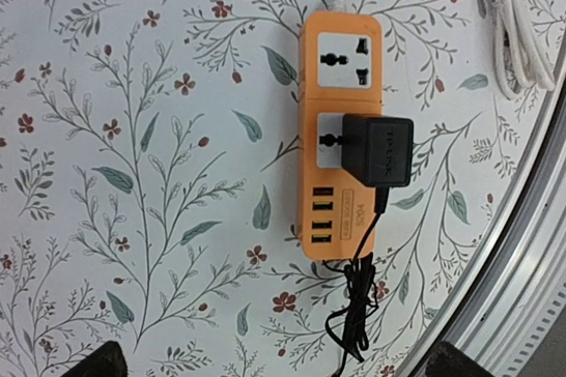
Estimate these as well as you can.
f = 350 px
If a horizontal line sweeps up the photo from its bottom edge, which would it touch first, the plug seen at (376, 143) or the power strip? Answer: the plug
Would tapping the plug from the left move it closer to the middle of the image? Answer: no
